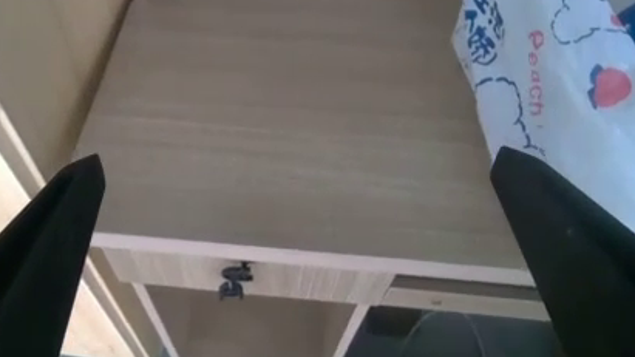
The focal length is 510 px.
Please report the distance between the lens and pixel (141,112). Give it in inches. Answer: 19.6
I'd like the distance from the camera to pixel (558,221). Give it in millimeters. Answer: 109
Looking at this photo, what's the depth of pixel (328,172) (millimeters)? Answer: 484
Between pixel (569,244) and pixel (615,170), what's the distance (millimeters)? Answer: 296
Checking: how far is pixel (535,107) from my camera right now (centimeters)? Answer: 42.1
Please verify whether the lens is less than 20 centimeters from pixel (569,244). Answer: yep
